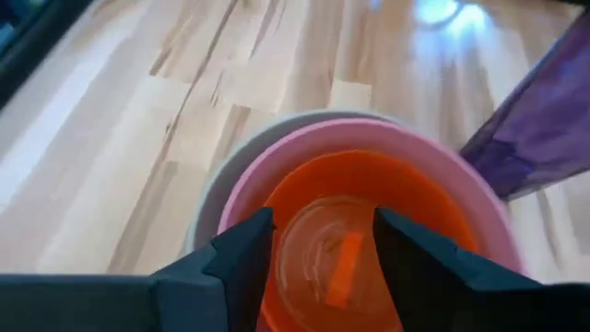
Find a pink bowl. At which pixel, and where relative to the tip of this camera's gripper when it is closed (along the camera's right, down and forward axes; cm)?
(304, 148), offset (-0.6, -3.2, 6.7)

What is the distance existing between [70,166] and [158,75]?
0.371 ft

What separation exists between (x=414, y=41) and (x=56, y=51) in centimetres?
37.9

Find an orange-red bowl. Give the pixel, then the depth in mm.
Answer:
(368, 198), 199 mm

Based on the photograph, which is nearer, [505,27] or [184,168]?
[184,168]

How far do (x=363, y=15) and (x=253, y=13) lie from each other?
13.4 cm

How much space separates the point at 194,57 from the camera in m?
0.30

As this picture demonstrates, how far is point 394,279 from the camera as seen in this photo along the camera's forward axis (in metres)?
0.09

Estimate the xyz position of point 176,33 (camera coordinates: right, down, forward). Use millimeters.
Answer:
(-129, -146, 317)

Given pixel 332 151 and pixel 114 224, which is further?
pixel 114 224

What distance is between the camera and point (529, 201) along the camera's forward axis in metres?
0.26

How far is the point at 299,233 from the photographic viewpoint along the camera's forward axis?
0.19 meters

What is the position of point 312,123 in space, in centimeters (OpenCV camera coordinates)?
(0.9, -3.0, 19.4)

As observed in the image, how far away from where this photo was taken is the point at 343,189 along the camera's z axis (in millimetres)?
198

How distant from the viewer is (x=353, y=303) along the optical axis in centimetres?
17.4

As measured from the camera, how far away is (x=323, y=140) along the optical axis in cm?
18.0

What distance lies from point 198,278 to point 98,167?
228 millimetres

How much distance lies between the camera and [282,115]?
278mm

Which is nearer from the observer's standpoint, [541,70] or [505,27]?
[541,70]
